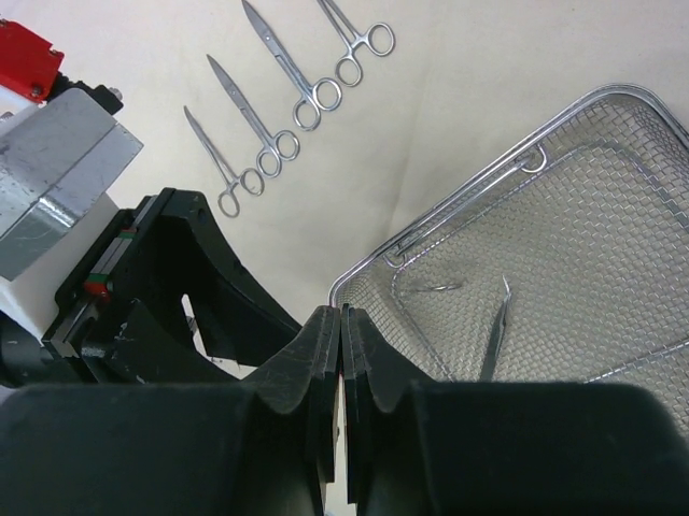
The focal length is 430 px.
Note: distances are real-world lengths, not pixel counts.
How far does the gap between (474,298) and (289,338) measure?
196 mm

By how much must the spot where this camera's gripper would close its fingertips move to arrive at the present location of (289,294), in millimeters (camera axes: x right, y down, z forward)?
(-52, 20, 287)

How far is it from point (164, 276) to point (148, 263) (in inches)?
0.58

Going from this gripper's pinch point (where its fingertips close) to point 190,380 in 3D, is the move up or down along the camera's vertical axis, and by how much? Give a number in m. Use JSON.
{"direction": "down", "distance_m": 0.029}

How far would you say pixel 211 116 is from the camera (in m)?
0.428

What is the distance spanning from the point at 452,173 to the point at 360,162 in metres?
0.081

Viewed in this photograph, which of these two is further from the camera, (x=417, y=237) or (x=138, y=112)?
(x=138, y=112)

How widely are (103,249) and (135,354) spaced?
0.144 feet

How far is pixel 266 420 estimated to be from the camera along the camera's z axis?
0.131 ft

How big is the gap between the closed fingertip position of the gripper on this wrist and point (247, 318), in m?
0.071

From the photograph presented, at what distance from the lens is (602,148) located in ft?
0.947

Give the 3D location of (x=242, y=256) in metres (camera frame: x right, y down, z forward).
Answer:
(-0.106, 0.000, 0.452)

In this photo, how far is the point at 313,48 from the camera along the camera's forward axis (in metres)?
0.363

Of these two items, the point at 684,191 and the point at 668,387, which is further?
the point at 668,387

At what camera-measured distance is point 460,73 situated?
0.317m

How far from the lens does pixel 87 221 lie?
15.4 centimetres

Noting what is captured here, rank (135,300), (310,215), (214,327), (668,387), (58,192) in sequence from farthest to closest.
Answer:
1. (310,215)
2. (668,387)
3. (214,327)
4. (135,300)
5. (58,192)

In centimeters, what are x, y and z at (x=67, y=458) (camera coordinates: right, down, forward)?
(-1.9, 1.4, 2.9)

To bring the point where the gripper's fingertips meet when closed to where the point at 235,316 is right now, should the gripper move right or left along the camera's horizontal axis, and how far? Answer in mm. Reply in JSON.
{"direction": "left", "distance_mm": 49}

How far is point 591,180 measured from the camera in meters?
0.296

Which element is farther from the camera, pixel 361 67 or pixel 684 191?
pixel 361 67

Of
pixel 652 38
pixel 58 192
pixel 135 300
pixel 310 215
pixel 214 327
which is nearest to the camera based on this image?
pixel 58 192

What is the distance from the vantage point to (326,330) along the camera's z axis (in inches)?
4.48

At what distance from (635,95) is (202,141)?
373mm

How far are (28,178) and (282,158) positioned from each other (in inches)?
11.89

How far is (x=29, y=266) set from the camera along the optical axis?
129 mm

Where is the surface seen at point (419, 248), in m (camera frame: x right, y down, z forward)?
(0.066, -0.007, 0.363)
